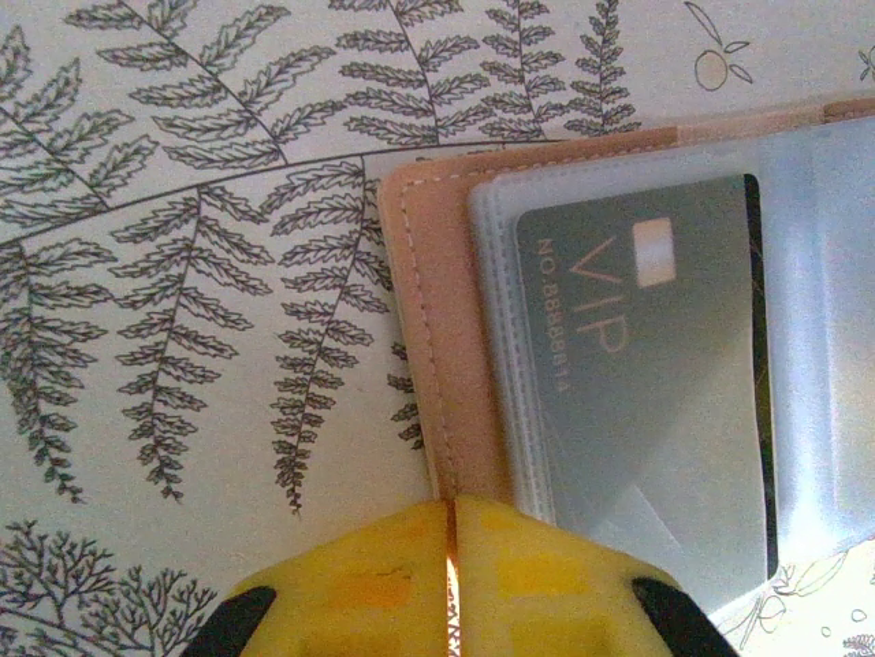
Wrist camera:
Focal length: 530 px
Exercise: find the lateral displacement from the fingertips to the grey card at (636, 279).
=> 1.2 in to the right
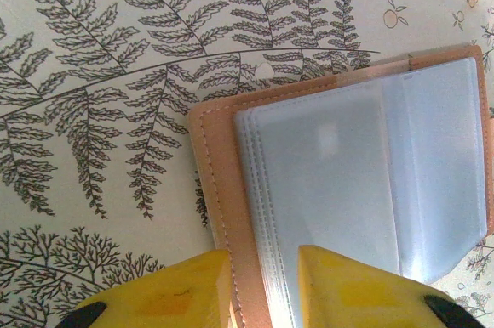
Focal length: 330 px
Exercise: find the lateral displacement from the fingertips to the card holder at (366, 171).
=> 1.5 in to the right
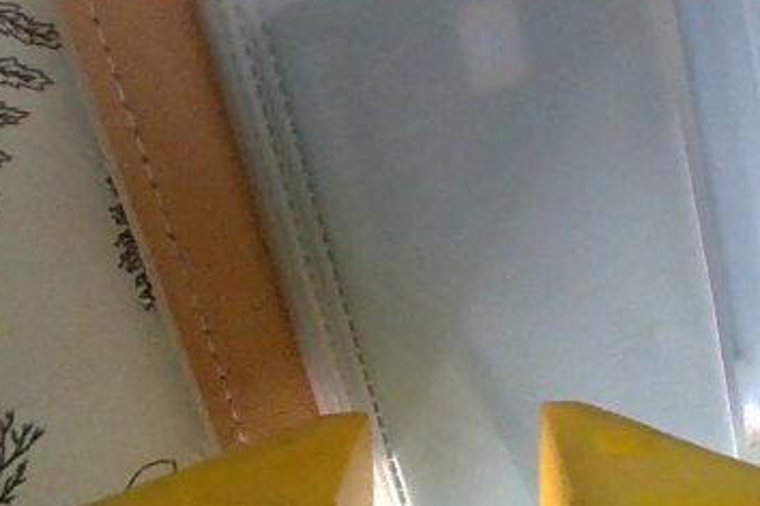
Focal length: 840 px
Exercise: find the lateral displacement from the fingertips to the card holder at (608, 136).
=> 0.8 in to the right
